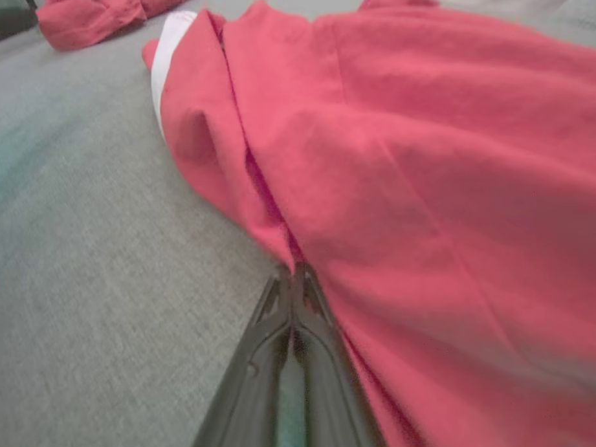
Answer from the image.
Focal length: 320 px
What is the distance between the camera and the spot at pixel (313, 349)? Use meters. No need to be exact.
0.07

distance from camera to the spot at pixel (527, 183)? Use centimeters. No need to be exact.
7

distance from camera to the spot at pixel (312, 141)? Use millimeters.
103

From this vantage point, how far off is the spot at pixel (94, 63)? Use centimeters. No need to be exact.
28

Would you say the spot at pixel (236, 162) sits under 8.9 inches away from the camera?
yes

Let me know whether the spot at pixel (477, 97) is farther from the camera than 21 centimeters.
no

